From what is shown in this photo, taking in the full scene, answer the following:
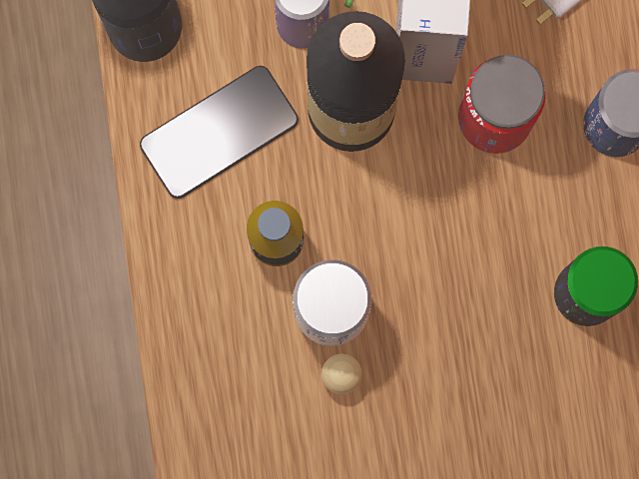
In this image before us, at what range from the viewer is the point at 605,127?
6.374ft

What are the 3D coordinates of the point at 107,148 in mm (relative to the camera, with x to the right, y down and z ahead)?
(-280, -121, 2699)

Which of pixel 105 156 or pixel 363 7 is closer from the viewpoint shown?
pixel 363 7

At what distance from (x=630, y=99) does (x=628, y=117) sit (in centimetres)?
1.7

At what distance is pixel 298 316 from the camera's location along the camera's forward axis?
6.299ft

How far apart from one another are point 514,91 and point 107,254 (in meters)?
0.91

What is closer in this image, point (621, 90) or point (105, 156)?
point (621, 90)

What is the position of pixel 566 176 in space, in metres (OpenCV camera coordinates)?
(0.247, -0.063, 2.044)

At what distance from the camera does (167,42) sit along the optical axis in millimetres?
2017

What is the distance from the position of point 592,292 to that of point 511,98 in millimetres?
197

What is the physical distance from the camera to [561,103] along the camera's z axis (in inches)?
80.85

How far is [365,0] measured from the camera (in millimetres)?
2066

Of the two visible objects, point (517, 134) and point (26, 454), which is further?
point (26, 454)

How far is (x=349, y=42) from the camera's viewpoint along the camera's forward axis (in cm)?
174.4

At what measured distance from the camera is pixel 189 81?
6.745 ft

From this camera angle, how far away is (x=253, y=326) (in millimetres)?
2025

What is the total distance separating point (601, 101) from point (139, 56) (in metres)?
0.46
